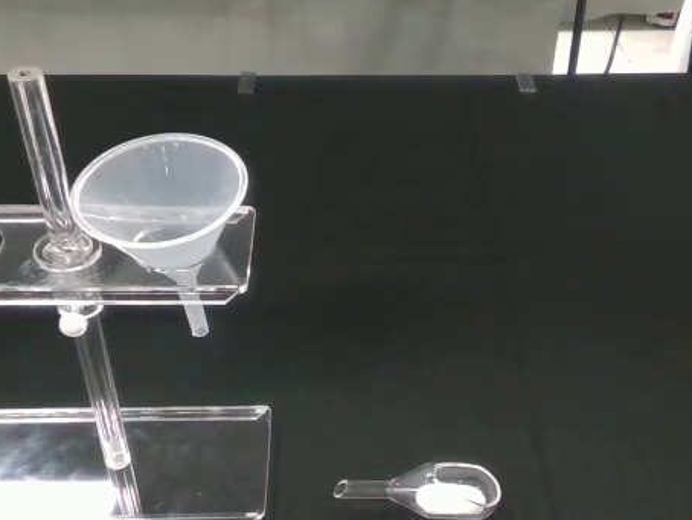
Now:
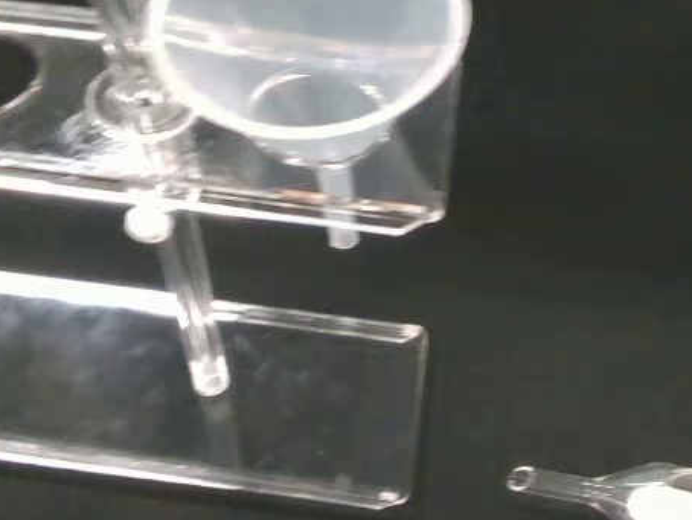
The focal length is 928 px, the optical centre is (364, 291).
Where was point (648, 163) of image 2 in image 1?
[419, 288]
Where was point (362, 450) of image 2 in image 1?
[231, 491]
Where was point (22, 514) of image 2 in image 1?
out of view
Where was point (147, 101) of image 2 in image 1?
[69, 250]
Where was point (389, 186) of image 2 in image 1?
[216, 278]
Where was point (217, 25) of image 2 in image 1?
[111, 205]
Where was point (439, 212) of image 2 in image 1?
[244, 286]
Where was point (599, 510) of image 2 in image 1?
[395, 501]
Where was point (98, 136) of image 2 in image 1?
[41, 270]
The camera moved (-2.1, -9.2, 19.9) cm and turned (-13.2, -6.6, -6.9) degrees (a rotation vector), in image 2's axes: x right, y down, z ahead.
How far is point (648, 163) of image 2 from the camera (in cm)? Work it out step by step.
Match in image 1: (419, 288)
Lens distortion: small
With the camera's turn undone = (419, 288) rotated by (13.2, 6.6, 6.9) degrees = (544, 83)
Disparity in x = 544 - 648 = -104 px
Pixels from centre = 544 - 364 = 180 px
Depth = (focal length * move right - pixels from centre * move ahead) / disparity = (928 * (-2.1) - 180 * 19.9) / (-104) = (-1948.8 - 3582) / (-104) = -5530.8 / (-104) = 53.2 cm
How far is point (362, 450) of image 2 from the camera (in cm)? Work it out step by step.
Match in image 1: (231, 491)
Lens distortion: small
With the camera's turn undone = (231, 491) rotated by (13.2, 6.6, 6.9) degrees = (331, 263)
Disparity in y = 263 - 450 = -187 px
Pixels from centre = 263 - 291 = -28 px
Depth = (focal length * move down - pixels from centre * move ahead) / disparity = (928 * (-9.2) - (-28) * 19.9) / (-187) = (-8537.6 - (-557.2)) / (-187) = -7980.4 / (-187) = 42.7 cm
